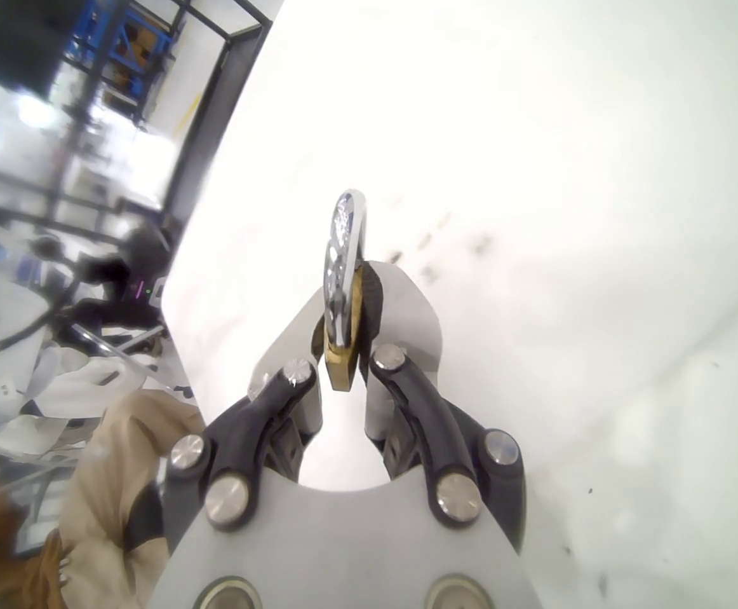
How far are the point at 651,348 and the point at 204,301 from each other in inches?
13.56

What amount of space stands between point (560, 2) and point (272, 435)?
0.711ft

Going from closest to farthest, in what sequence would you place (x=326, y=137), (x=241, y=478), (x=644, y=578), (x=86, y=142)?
(x=241, y=478) < (x=644, y=578) < (x=326, y=137) < (x=86, y=142)

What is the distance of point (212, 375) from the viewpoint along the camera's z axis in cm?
28.3

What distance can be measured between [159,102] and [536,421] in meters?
3.438

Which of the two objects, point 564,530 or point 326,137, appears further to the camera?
point 326,137

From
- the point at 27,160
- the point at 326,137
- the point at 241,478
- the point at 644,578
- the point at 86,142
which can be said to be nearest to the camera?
the point at 241,478

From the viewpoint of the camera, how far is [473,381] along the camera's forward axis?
133 mm

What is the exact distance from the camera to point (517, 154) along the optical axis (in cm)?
13.5

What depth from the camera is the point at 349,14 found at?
233 mm

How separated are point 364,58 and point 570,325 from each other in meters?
0.226

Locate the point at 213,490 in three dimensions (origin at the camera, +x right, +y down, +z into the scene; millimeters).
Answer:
(-31, 38, 60)

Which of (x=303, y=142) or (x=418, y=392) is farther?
(x=303, y=142)

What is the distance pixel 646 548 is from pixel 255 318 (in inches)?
9.70

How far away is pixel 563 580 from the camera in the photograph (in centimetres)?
10.5

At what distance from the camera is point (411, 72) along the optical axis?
0.595ft

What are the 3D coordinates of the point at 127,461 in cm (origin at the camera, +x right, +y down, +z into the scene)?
(-56.2, 36.7, 66.8)

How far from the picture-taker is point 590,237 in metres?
0.114

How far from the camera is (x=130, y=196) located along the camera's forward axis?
227.8 centimetres

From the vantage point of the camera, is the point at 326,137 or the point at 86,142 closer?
the point at 326,137

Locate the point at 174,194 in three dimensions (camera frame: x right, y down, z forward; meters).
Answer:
(-0.687, -0.389, 1.013)

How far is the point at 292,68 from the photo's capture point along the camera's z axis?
0.275 metres

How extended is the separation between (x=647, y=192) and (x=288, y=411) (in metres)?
0.140
